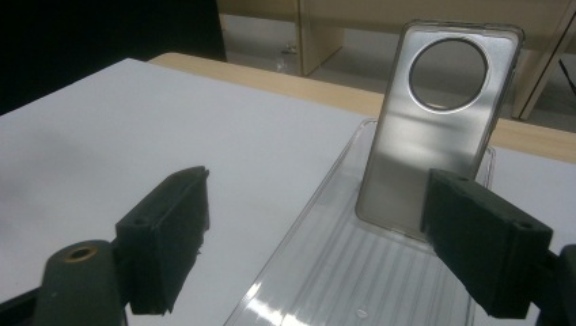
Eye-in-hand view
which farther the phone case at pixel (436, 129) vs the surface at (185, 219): the phone case at pixel (436, 129)
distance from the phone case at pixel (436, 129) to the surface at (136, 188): 30.0 cm
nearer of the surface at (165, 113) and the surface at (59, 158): the surface at (59, 158)
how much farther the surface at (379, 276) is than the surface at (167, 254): 14.8 cm
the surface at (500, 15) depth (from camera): 123.6 cm
